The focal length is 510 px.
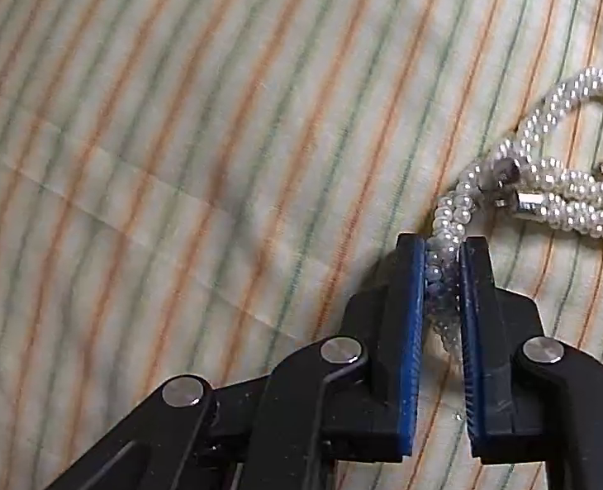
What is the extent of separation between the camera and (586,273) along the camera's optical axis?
0.133 meters

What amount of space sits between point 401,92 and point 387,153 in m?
0.017

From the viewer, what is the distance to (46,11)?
0.130 m

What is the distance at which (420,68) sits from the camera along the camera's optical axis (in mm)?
133

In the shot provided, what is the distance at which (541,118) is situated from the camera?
0.437 feet

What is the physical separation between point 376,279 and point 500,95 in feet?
0.208

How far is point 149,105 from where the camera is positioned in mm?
131

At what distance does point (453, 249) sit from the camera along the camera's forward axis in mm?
123

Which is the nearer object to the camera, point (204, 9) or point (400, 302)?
point (400, 302)

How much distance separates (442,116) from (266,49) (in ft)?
0.171

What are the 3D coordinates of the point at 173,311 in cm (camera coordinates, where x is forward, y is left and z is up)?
(13.1, 3.4, -1.8)

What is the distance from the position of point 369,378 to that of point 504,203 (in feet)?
0.249

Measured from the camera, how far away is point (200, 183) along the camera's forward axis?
0.132 m

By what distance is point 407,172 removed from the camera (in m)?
0.132

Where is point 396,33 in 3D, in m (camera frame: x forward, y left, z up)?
(0.133, -0.025, 0.059)

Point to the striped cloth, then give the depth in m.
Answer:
(146, 30), 0.131 m

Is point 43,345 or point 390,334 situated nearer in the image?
point 390,334

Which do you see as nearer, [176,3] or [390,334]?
[390,334]
